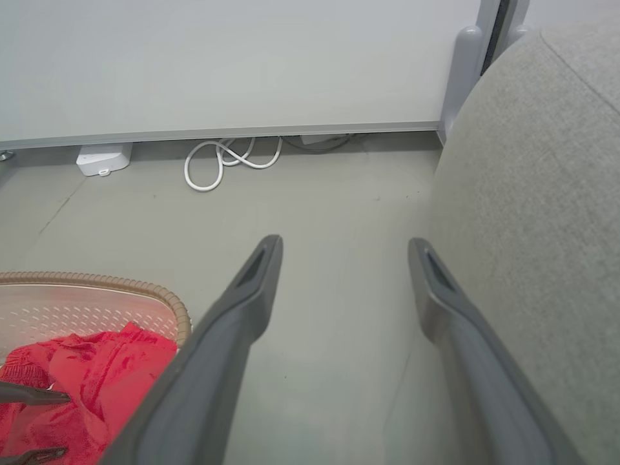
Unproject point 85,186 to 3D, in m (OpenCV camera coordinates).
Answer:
(-0.455, -0.094, 0.683)

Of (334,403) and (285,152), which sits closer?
(334,403)

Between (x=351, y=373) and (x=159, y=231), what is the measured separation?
40.4 cm

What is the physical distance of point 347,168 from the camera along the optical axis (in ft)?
2.066

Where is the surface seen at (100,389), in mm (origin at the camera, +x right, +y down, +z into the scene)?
(-182, 136, 289)

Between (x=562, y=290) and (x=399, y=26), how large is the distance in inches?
18.52

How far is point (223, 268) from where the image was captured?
50.9 centimetres

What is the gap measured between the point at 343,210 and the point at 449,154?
0.946ft

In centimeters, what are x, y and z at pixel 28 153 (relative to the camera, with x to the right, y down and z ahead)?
(-66.2, -18.7, 78.9)

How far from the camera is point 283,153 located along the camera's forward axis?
0.680 metres

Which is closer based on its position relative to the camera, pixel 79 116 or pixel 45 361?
pixel 45 361

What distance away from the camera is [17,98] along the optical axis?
1.968 ft

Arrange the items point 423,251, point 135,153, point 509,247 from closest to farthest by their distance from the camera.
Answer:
point 423,251 → point 509,247 → point 135,153

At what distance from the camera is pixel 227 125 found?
2.011ft

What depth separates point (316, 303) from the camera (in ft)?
1.484

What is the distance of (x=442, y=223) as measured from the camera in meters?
0.285

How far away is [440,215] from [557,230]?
161mm

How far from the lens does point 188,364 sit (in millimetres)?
66

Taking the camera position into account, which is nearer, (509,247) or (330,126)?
(509,247)

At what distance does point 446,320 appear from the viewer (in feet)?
0.232

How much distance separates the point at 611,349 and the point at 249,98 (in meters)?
0.584

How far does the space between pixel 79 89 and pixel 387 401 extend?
0.698 m

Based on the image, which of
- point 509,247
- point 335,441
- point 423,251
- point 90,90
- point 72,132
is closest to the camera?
point 423,251
